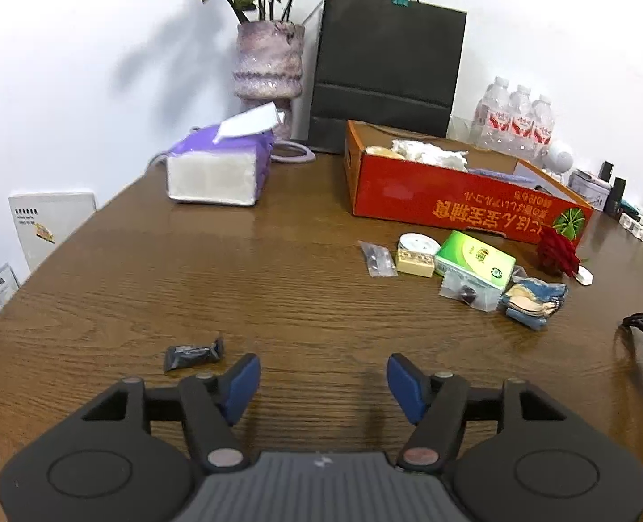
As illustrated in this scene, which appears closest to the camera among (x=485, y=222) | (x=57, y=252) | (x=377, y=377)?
(x=377, y=377)

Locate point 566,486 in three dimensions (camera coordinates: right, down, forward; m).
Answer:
(0.045, 0.041, 0.038)

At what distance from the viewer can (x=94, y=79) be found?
597mm

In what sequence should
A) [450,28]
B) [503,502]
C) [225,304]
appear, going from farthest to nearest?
[450,28]
[225,304]
[503,502]

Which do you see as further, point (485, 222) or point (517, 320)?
point (485, 222)

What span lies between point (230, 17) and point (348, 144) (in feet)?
1.445

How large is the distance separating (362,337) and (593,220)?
68.5 cm

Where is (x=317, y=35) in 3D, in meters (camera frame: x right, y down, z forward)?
(-0.008, -0.460, 0.569)

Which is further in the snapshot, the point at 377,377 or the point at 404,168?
the point at 404,168

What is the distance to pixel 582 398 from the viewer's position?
0.547 ft

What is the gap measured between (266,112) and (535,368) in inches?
13.91

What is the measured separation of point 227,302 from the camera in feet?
0.730

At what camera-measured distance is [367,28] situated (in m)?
0.487

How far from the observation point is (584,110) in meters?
0.606

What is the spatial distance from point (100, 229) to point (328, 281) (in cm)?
24.3

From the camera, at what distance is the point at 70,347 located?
0.545 feet

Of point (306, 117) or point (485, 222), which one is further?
point (306, 117)

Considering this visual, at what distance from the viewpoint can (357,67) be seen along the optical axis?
52.2 centimetres

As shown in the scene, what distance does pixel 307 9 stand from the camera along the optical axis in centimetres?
54.7

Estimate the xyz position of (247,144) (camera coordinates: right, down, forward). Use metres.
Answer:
(-0.076, -0.119, 0.321)

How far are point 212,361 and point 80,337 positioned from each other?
9.7 cm

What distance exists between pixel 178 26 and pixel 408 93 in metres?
0.521

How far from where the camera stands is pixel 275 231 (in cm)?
31.5
